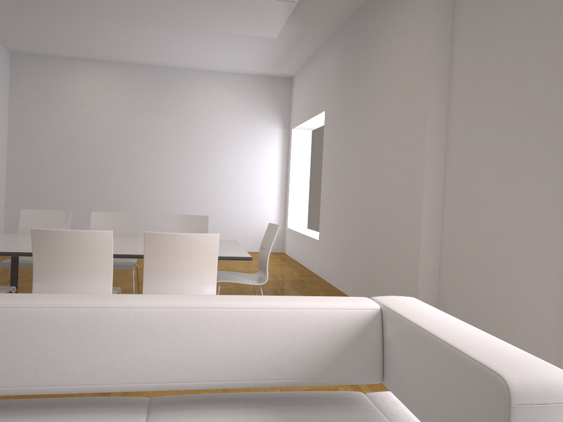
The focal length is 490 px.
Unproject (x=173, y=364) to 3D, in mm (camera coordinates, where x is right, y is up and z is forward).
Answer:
(-325, -492, 1467)

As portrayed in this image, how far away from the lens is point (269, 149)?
969 cm

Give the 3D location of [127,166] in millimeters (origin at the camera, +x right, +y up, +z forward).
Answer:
(-2897, 652, 9188)

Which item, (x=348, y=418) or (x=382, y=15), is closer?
(x=348, y=418)

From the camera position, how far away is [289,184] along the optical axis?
9.56 meters

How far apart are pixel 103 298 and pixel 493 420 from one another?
44.1 inches

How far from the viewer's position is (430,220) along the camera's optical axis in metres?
4.14

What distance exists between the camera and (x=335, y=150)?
262 inches

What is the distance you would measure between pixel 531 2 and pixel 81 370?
3.33 m

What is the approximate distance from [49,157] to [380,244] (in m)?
6.69

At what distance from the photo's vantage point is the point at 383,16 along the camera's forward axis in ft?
16.9

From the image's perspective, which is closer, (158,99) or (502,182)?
(502,182)

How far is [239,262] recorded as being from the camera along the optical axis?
8139 mm

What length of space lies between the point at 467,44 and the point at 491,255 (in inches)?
66.6

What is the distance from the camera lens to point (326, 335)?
1.57 meters

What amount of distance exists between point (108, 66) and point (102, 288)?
7.04 metres

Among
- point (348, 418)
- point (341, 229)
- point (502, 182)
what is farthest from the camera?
point (341, 229)

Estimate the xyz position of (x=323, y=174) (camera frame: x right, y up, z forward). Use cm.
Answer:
(61, 39, 721)

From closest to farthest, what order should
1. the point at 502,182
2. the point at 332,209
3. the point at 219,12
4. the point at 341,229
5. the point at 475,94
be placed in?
the point at 502,182
the point at 475,94
the point at 219,12
the point at 341,229
the point at 332,209

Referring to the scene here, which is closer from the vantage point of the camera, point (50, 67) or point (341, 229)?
point (341, 229)

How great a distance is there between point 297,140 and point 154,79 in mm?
2962

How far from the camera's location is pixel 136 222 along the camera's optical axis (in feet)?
16.4

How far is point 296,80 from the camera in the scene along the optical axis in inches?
367
